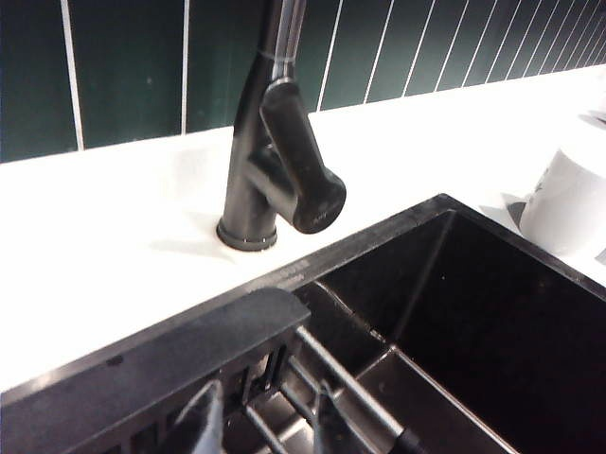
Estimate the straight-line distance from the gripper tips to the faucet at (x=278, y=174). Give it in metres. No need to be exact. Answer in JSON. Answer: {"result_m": 0.19}
